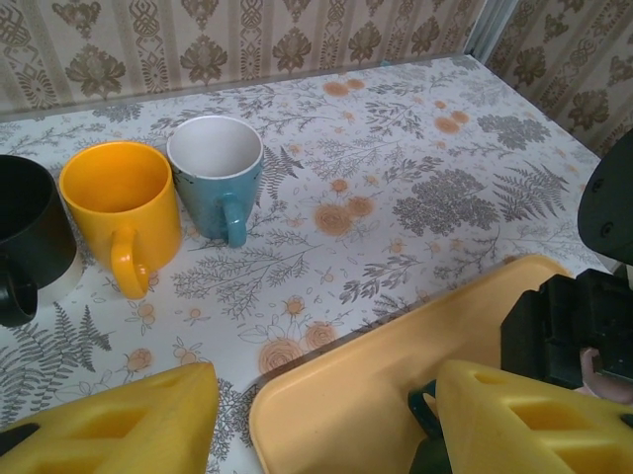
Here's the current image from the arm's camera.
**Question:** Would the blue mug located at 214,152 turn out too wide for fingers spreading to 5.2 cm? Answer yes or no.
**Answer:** yes

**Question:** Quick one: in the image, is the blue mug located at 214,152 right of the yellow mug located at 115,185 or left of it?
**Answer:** right

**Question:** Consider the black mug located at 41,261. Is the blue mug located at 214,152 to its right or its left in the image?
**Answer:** right

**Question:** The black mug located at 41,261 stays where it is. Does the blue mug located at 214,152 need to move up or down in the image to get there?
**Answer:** down

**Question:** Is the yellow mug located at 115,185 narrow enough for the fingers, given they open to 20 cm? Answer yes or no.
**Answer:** yes

